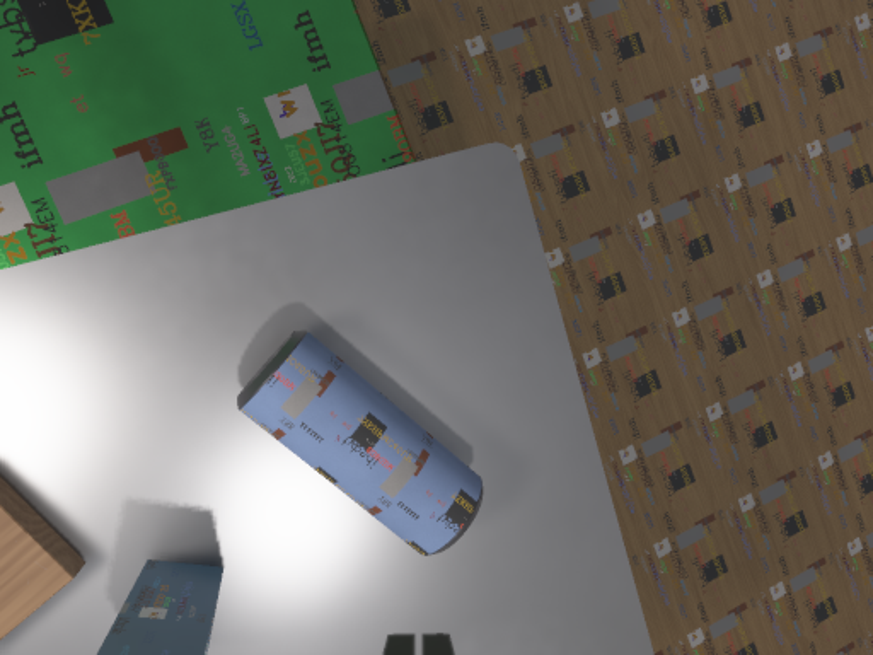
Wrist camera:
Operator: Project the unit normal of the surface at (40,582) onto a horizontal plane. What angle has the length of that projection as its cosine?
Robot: 90 deg
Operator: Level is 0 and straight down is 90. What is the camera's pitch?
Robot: 77 deg
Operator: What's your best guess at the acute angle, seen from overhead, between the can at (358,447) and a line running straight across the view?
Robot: 41 deg
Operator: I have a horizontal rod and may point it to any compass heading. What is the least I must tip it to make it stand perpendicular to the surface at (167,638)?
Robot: 0 deg
